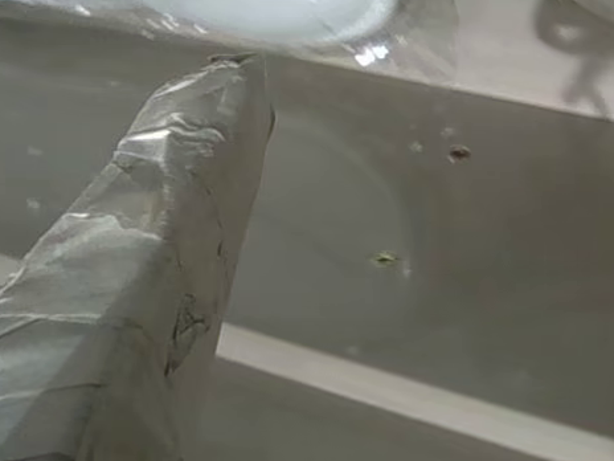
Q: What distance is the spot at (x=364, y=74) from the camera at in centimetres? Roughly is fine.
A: That's 35 centimeters.
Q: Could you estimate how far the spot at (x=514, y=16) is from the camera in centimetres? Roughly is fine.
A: I'd say 31 centimeters.
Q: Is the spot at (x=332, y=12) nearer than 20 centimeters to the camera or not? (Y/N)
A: N
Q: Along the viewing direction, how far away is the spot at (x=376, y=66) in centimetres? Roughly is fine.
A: Depth: 35 centimeters.
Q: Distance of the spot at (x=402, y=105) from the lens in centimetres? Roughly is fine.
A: Roughly 33 centimeters from the viewpoint.
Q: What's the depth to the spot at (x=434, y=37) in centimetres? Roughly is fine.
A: 33 centimeters or so.
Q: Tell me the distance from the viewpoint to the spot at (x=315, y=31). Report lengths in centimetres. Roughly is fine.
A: That's 32 centimeters.
